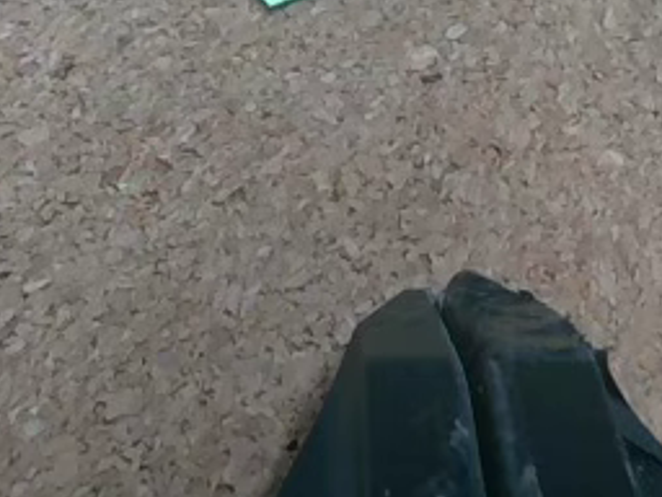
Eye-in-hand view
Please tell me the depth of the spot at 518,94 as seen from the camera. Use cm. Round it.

13 centimeters

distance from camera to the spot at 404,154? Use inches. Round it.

5 inches

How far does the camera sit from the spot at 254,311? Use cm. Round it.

11 centimeters

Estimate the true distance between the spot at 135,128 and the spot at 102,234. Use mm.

15 millimeters

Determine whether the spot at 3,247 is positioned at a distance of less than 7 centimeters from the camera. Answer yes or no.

no

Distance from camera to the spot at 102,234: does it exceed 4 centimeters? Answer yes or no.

yes

